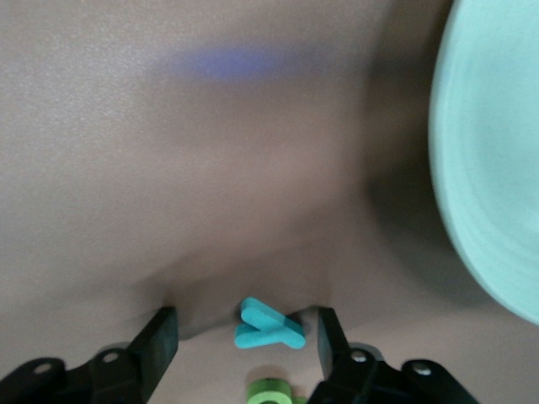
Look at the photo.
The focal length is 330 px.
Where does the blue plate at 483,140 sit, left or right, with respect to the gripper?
right
